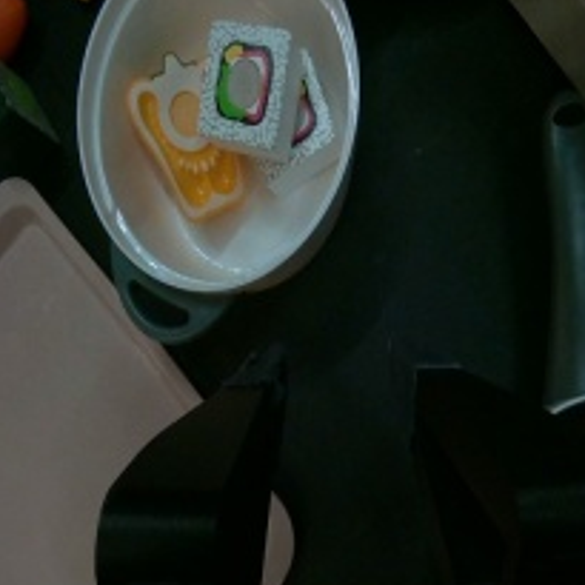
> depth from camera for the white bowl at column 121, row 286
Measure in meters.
Looks like 0.203 meters.
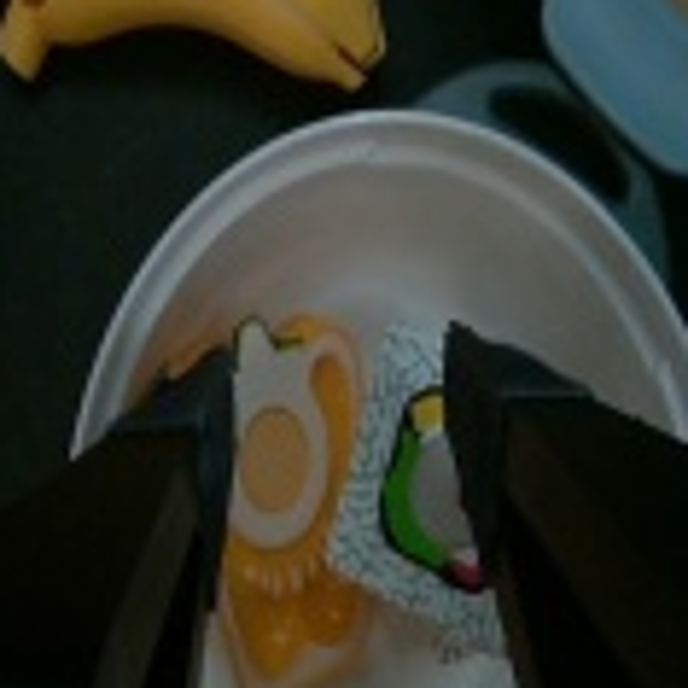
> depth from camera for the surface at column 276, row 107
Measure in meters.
Looks like 0.251 meters.
